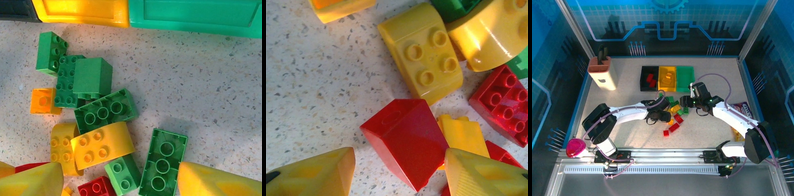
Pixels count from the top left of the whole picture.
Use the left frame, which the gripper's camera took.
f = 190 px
Give me the side offset to the green brick at (x=163, y=166), measured from the fingertips. 4.1 centimeters right
How far should I advance the hand so its fingertips are level with the green brick at (x=163, y=166)? 6.5 centimeters
